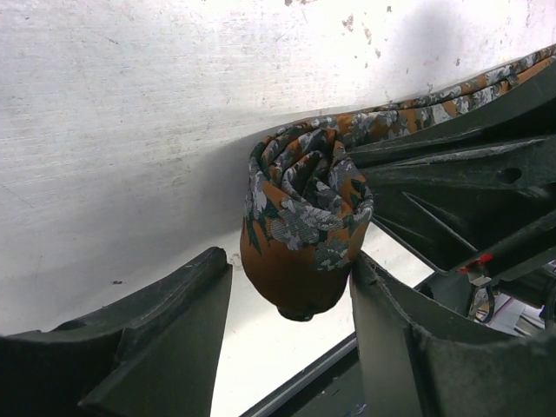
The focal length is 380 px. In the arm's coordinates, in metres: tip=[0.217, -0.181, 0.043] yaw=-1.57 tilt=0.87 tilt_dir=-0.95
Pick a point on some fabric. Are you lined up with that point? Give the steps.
Fabric: pixel (308, 213)
Spot straight below the gripper: (287, 255)
Gap right in the picture: about -0.009 m, ignoring height (the point only appears right of the landing spot because of the viewpoint)
Gap up in the picture: about 0.029 m
Picture right, in the arm's axes = (cos(yaw), sin(yaw)) = (cos(-1.57), sin(-1.57)) = (0.001, -1.000)
Picture up, in the arm's axes = (-sin(yaw), cos(yaw)) = (1.000, 0.001)
Move = gap right * picture right + gap up * picture up = -0.009 * (0.001, -1.000) + 0.029 * (1.000, 0.001) = (0.029, 0.009) m
Goal = tip + move = (0.217, -0.181) + (0.029, 0.009) = (0.246, -0.172) m
Length of the move = sqrt(0.029^2 + 0.009^2) = 0.030 m
Lined up (within 0.02 m)? 0.030 >= 0.02, so no
